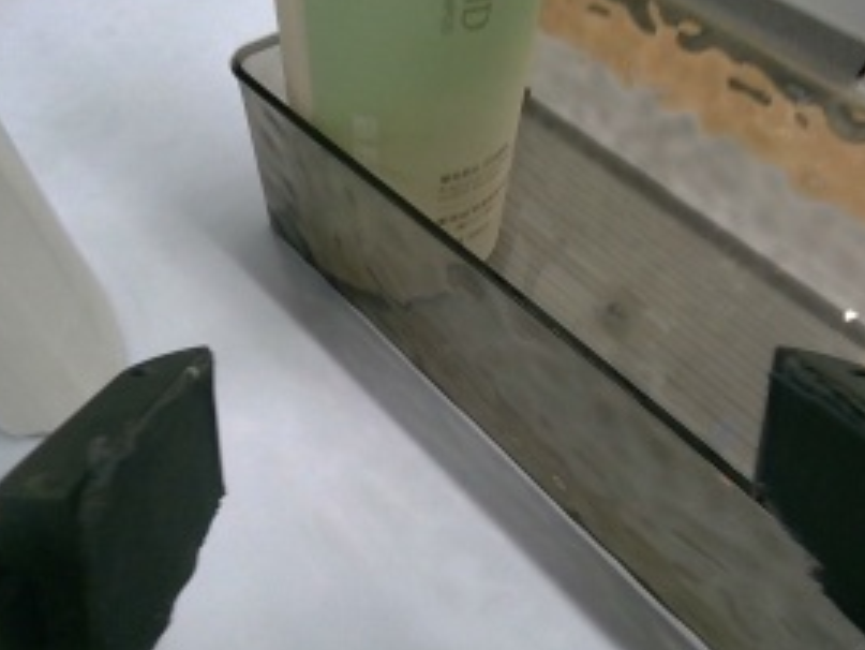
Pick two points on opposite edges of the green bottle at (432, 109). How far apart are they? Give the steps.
Actual size ≈ 7.0 cm
Edge pixels: (291, 109), (519, 109)
Size in pixels = 519 - 291 = 228 px
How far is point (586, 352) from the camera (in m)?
0.167
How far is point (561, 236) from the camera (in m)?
0.293
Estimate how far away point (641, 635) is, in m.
0.206
